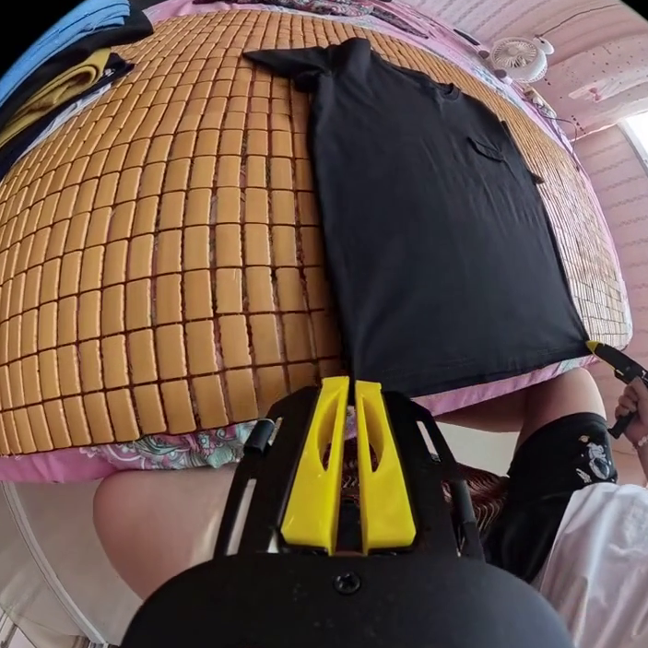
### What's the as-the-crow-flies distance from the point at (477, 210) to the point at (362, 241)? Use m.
0.217

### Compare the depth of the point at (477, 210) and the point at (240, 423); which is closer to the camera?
point at (240, 423)

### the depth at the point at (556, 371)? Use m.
0.375

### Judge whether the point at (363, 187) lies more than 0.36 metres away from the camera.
nope

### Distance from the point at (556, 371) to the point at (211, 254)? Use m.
0.591

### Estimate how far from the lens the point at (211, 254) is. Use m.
0.207

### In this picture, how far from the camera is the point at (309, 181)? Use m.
0.252

